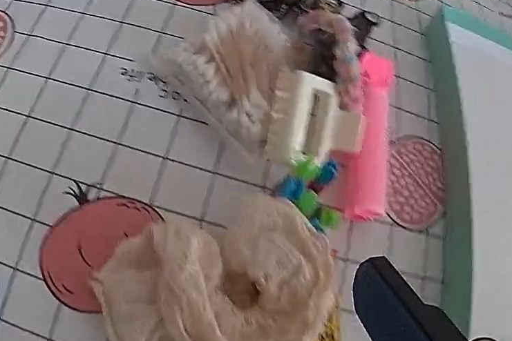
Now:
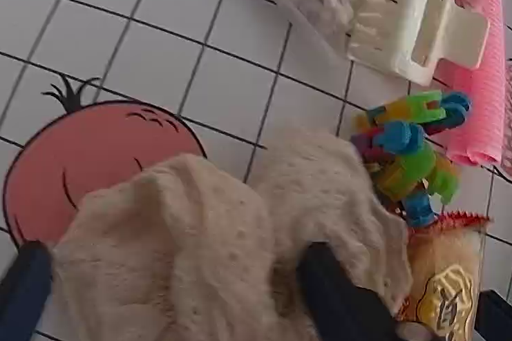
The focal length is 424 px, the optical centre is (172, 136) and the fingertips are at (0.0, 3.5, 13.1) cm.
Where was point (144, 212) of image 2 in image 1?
[147, 249]
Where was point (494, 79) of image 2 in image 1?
[375, 157]
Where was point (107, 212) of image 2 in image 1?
[130, 250]
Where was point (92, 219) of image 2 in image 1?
[123, 254]
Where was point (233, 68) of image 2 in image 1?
[185, 172]
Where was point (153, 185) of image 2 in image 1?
[150, 232]
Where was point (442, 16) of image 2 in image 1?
[328, 120]
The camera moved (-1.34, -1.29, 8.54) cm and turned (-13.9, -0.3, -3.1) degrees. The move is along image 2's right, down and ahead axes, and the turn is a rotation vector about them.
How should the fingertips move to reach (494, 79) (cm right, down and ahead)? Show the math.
Same point in image 1: (375, 157)
Lens distortion: too large to triangulate
Depth: about 13.7 cm
Right of the camera: about 13.3 cm
Down from the camera: about -2.4 cm
From the fingertips = (right, down, depth) - fingertips = (13.3, -2.4, 13.7) - (0.0, 3.5, 13.1) = (13.3, -5.9, 0.6) cm
Between the fingers? no
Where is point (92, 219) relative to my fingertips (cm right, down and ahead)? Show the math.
Same point in image 1: (123, 254)
Lens distortion: too large to triangulate
Depth: about 11.8 cm
Right of the camera = (x - centre x) * depth / focal length = (92 - 172) * 11.8 / 424 = -2.2 cm
Down from the camera = (y - centre y) * depth / focal length = (219 - 136) * 11.8 / 424 = 2.3 cm
From the fingertips = (right, down, depth) - fingertips = (-2.2, 2.3, 11.8) - (0.0, 3.5, 13.1) = (-2.2, -1.2, -1.3) cm
Between the fingers? maybe
